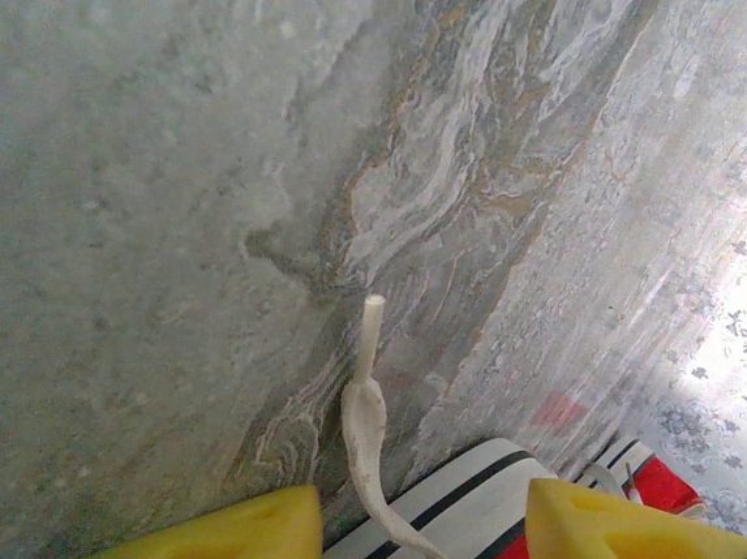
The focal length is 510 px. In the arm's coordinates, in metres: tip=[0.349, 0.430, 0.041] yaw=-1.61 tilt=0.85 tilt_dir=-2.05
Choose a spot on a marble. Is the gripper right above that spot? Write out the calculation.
Marble: at (531, 170)
Where the gripper would land: (374, 460)
Offset right in the picture ≈ 0.046 m
Offset up in the picture ≈ 0.044 m
Picture right, in the arm's axes = (cos(yaw), sin(yaw)) = (cos(-1.61), sin(-1.61)) = (-0.039, -0.999)
Picture up, in the arm's axes = (-sin(yaw), cos(yaw)) = (0.999, -0.039)
Move = offset right × picture right + offset up × picture up = 0.046 × (-0.039, -0.999) + 0.044 × (0.999, -0.039) = (0.042, -0.048) m
Target = tip + move = (0.349, 0.430) + (0.042, -0.048) = (0.391, 0.382) m
Distance to move = √(0.042² + (-0.048)²) = 0.064 m
Lined up (within 0.02 m)? 0.064 ≥ 0.02, so no
